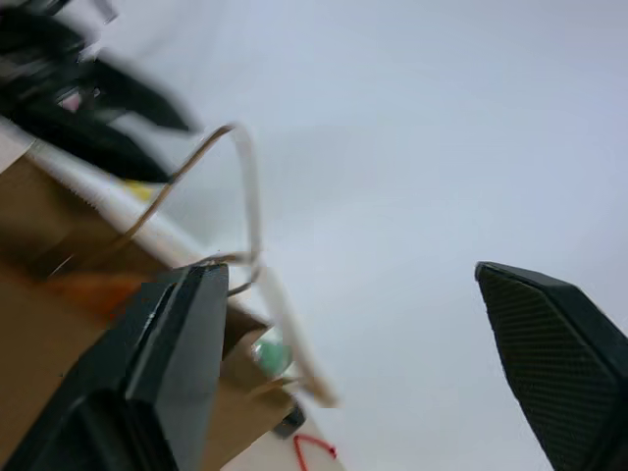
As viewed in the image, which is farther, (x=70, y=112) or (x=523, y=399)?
(x=70, y=112)

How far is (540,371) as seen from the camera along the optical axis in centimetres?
7.7

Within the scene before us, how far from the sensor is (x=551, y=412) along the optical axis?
73 millimetres

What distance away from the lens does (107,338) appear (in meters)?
0.063

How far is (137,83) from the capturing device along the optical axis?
24.3 centimetres

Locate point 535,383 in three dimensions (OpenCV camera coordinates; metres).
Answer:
(0.046, 0.030, 0.078)

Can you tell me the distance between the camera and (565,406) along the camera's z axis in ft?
0.227

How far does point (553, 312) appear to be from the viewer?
0.072m

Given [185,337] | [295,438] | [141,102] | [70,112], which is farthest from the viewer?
[295,438]

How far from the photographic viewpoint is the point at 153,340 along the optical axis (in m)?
0.063

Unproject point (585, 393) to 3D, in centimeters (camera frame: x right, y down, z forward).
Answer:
(4.6, 2.6, 6.4)

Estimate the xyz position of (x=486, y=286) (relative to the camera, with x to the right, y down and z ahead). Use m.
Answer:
(0.046, 0.013, 0.100)

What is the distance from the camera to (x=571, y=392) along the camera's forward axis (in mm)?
68

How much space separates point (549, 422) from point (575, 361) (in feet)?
0.053

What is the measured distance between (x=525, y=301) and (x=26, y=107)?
0.681ft

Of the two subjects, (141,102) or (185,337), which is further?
(141,102)

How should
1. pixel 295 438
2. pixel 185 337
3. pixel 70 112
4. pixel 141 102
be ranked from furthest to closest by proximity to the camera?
1. pixel 295 438
2. pixel 141 102
3. pixel 70 112
4. pixel 185 337

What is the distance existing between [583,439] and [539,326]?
0.066 ft

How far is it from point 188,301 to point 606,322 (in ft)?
0.246

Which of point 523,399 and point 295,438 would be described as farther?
point 295,438

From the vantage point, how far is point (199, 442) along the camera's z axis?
74 mm

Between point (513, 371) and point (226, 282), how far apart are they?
0.072 metres
